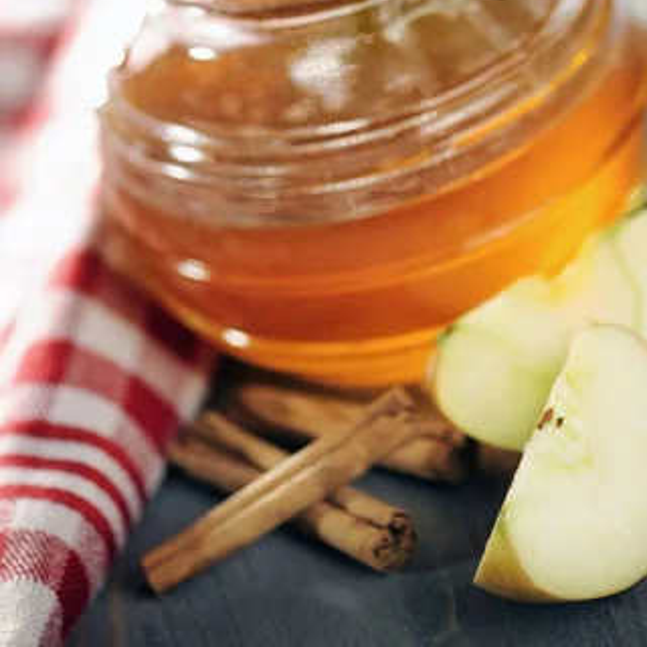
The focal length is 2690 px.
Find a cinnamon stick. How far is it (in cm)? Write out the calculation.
Pixel: (286, 490)
Edges: (148, 581), (415, 405)
Span in the image = √((415 − 148)² + (581 − 405)²) = 320 px
Physical span ≈ 7.1 cm
Depth = focal length × physical span / span in the image = 2690 × 7.1 / 320 = 59.7 cm
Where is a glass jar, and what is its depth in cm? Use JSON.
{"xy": [350, 110], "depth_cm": 59.7}
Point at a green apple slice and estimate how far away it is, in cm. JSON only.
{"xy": [601, 286], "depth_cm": 59.9}
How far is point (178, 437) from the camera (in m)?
0.63
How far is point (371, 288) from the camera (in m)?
0.60
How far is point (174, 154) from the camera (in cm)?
61.3
